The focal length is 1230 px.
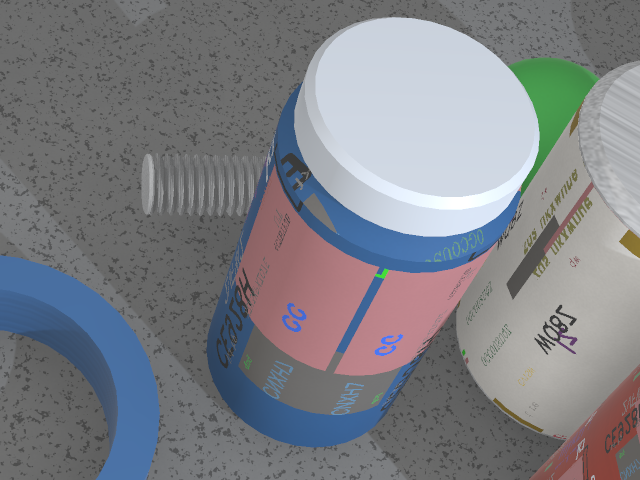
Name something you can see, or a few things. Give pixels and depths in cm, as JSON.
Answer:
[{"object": "jar", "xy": [367, 226], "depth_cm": 28.4}]

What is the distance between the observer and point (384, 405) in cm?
36.4

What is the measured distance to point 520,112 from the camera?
293 mm

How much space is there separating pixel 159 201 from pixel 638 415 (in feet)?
0.535

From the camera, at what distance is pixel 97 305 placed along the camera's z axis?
14.17 inches

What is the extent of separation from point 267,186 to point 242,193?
3.29 inches

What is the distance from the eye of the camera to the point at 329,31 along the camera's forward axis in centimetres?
47.8

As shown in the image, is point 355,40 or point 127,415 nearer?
point 355,40

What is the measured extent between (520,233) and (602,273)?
0.037 m

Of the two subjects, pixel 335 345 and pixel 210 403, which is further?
pixel 210 403

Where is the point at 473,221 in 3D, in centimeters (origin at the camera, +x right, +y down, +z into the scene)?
(3.5, -0.4, 28.2)

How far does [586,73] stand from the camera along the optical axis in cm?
42.0

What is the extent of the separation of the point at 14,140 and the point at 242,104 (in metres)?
0.083

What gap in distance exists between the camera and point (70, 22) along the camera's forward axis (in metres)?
0.449

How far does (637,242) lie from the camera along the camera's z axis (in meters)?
0.317

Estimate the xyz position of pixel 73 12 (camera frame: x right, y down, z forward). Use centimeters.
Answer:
(-9.0, -8.4, 45.2)

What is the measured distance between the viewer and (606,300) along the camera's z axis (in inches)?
13.26

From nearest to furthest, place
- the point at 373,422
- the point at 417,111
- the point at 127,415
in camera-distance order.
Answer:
1. the point at 417,111
2. the point at 127,415
3. the point at 373,422
